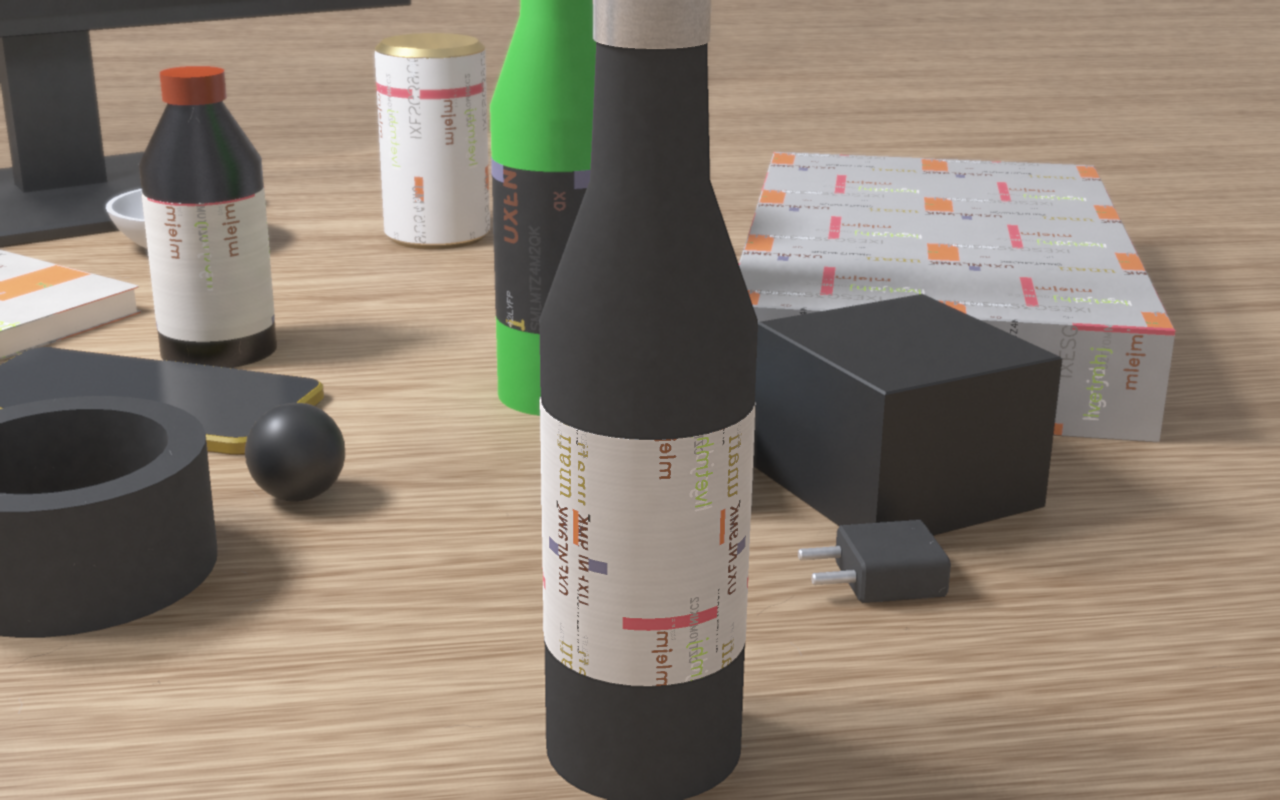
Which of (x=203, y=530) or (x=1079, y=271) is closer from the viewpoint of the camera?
(x=203, y=530)

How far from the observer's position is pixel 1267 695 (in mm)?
514

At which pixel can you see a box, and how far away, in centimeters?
[976, 261], 77.3 centimeters

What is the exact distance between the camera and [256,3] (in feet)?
3.55

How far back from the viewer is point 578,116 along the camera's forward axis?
675 mm

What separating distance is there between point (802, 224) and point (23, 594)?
44.8 cm

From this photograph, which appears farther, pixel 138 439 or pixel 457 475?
pixel 457 475

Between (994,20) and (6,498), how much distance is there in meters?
1.54

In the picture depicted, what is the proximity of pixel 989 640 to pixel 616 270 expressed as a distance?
0.22 m

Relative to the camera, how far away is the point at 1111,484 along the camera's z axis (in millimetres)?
663

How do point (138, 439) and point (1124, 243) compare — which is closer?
point (138, 439)

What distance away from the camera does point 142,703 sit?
1.651 ft

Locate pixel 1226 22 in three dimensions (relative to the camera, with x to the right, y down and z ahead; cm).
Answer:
(68.9, -44.3, 185.4)

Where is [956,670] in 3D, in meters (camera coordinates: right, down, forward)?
(0.105, 0.090, 0.526)

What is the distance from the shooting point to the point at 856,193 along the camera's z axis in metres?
0.89

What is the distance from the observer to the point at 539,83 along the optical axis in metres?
0.67

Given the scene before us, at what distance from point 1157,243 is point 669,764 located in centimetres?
66.2

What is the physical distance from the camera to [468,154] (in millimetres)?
953
